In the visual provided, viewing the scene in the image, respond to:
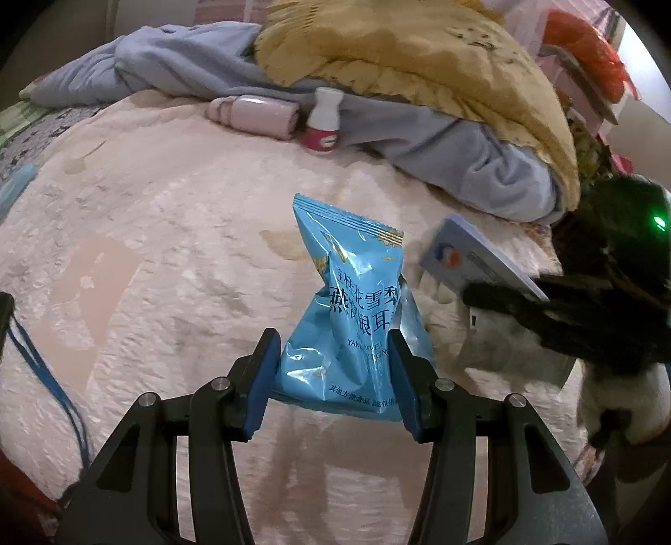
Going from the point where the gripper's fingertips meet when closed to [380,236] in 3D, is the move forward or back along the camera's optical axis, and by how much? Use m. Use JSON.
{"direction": "forward", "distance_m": 0.025}

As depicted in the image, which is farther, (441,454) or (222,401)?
(222,401)

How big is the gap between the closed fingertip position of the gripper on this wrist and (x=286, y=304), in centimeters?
9.3

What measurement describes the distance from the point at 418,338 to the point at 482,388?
0.467 feet

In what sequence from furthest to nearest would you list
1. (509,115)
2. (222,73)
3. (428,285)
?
(222,73) → (509,115) → (428,285)

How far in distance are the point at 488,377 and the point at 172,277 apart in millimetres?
317

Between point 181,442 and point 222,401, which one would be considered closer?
point 222,401

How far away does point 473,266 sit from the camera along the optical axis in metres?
0.160

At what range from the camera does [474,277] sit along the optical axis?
0.164 m

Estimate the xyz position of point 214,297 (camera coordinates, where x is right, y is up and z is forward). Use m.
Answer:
(-0.098, -0.019, 0.200)

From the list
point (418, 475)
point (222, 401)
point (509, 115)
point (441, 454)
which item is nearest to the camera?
point (441, 454)

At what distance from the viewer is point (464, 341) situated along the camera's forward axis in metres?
0.225

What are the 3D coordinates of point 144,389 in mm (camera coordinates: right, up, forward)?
(-133, -82, 134)

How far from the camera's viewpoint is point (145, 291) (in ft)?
0.587

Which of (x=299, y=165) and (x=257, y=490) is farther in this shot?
(x=299, y=165)

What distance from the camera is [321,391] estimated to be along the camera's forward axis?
105 millimetres

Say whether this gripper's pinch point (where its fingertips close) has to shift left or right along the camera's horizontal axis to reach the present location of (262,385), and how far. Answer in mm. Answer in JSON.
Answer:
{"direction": "left", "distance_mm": 25}

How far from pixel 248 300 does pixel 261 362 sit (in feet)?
0.403

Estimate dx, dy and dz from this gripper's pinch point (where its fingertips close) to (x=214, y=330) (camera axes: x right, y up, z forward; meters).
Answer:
(-0.091, -0.009, 0.052)

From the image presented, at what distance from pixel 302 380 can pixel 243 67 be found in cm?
48.2

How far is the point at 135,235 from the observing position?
0.205 meters

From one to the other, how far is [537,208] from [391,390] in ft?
1.403

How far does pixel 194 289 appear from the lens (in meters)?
0.197

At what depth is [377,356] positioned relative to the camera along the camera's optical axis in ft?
0.375

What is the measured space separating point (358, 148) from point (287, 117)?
12.9 centimetres

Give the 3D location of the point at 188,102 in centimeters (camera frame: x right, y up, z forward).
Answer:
(-29.0, 34.5, 37.6)

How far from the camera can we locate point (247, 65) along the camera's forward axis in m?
0.318
